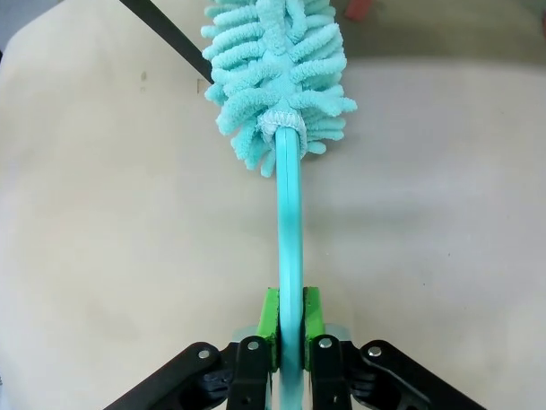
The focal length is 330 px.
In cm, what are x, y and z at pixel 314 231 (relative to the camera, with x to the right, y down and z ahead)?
(2.7, 1.7, 20.9)

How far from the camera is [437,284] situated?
0.180m

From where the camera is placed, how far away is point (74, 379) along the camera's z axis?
283 millimetres

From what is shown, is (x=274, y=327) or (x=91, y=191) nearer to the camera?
(x=274, y=327)

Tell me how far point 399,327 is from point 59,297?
1.082ft

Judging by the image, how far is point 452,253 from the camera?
7.03 inches

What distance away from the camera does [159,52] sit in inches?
10.45

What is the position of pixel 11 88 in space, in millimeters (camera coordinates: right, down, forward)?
(-409, -187, 371)

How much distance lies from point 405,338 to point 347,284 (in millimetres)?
52

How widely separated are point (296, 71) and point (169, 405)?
13.3 cm

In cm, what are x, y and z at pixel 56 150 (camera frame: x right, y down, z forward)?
(-24.1, -6.3, 30.7)

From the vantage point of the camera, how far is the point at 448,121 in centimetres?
18.4

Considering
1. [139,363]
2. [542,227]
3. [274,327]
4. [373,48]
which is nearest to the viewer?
[274,327]

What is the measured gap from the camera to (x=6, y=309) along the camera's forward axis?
13.49 inches

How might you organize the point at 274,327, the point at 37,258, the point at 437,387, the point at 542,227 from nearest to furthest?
the point at 437,387 < the point at 274,327 < the point at 542,227 < the point at 37,258

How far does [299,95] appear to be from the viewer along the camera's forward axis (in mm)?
135

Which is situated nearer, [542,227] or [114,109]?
[542,227]

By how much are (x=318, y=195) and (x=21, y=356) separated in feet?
1.518

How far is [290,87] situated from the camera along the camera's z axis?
0.448 feet

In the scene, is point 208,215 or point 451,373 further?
point 208,215

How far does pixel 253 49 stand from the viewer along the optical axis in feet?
0.439

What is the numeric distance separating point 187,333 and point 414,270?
0.172 meters

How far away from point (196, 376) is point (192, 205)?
16.8 cm
